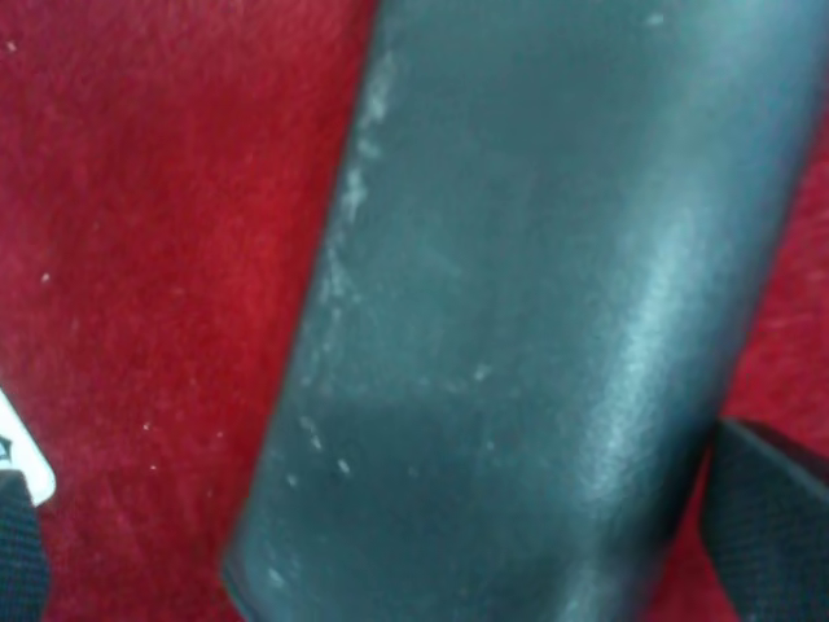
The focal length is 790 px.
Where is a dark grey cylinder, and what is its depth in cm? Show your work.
Pixel: (518, 312)
Edges: (320, 249), (731, 365)
Span in the image = sqrt((731 - 320)^2 + (365 - 249)^2) = 427 px
Actual span ≈ 7.1 cm
Depth = focal length * actual span / span in the image = 790 * 7.1 / 427 = 13.1 cm
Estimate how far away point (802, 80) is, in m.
0.113
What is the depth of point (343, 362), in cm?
13.5
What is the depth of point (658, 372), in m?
0.117
